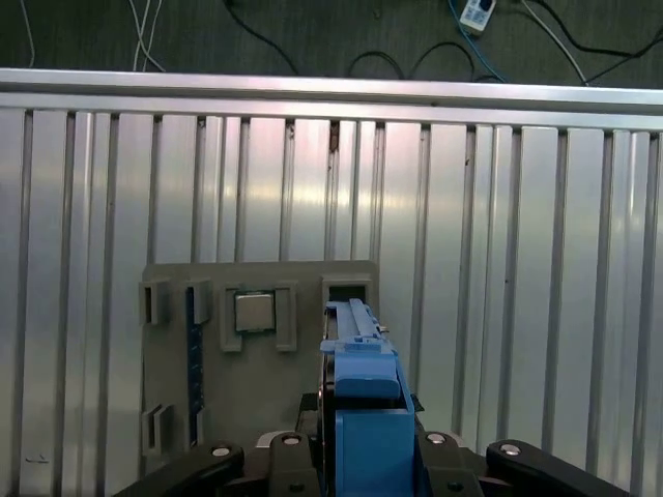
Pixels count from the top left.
[request] So how far away from us is the disk @ x=364, y=399 in this picture?
[reply] 116 mm.
[request] Tell me how far into the scene point x=41, y=469 sits, measured from the camera.
[reply] 372 mm.
[request] Point x=185, y=30 closer than 500 mm to the lens? Return a boolean.
[reply] False
[request] depth from camera for point x=461, y=252
[reply] 363 mm.
[request] Could you estimate how far point x=215, y=49 is from the camera?
[reply] 1212 mm.
